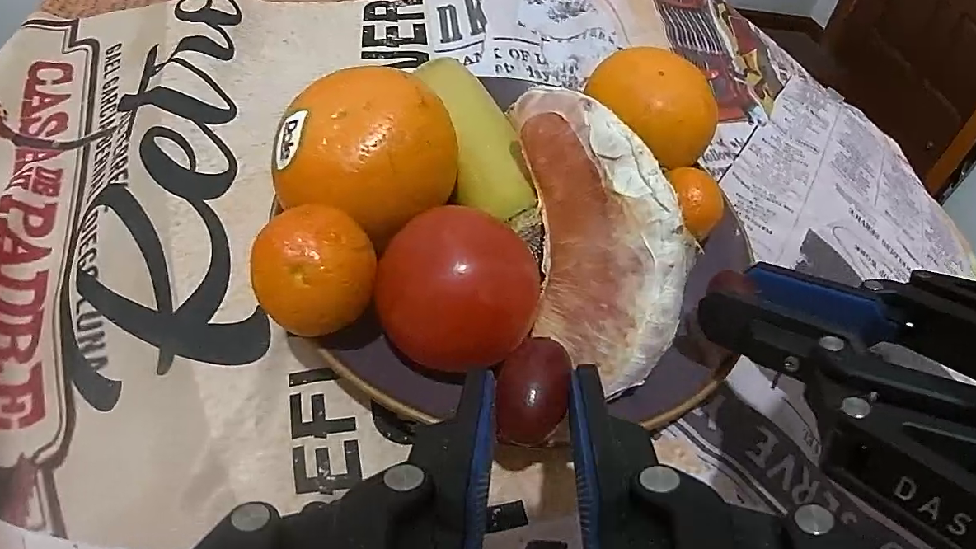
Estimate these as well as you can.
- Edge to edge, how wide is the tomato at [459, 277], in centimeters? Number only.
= 4.6
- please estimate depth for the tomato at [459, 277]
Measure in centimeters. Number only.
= 13.3
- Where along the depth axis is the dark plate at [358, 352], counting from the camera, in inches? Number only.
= 5.6
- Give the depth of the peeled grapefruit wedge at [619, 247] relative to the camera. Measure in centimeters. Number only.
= 14.9
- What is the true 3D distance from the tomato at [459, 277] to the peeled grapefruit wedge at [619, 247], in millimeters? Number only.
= 48
